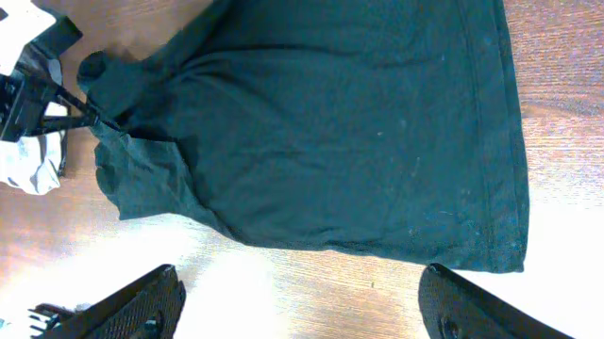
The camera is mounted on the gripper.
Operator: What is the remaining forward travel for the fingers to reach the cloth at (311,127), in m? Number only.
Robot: 0.259
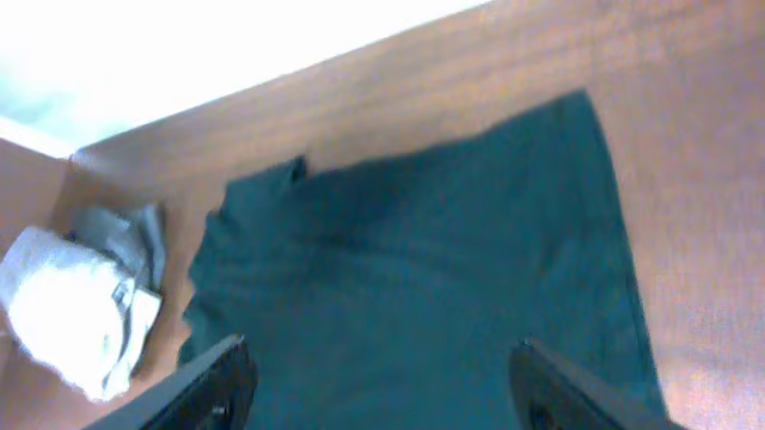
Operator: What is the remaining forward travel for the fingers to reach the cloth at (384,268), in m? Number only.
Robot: 0.302
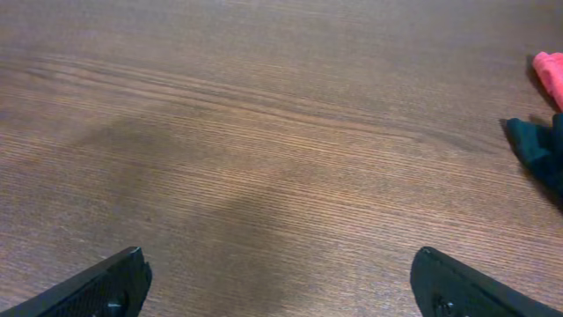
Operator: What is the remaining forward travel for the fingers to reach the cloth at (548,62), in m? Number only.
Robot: 0.238
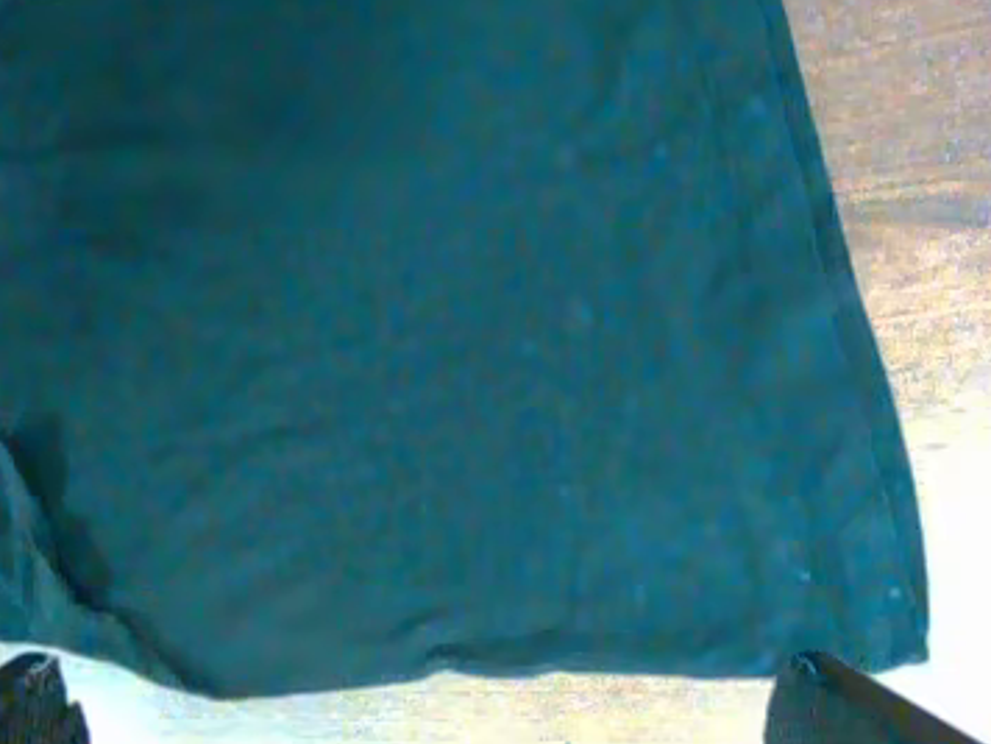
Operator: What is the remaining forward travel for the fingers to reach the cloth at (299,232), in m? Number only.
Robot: 0.319
